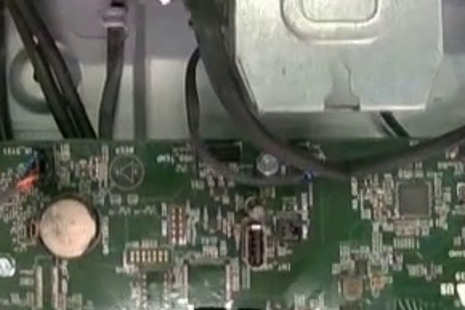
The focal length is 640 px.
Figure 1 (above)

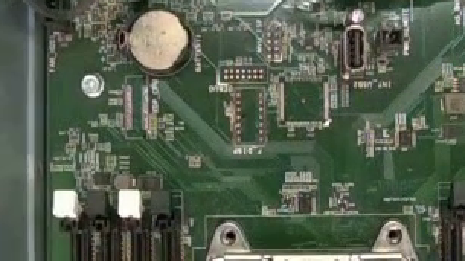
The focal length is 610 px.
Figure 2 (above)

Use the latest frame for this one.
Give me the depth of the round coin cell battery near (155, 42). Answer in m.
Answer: 0.201 meters
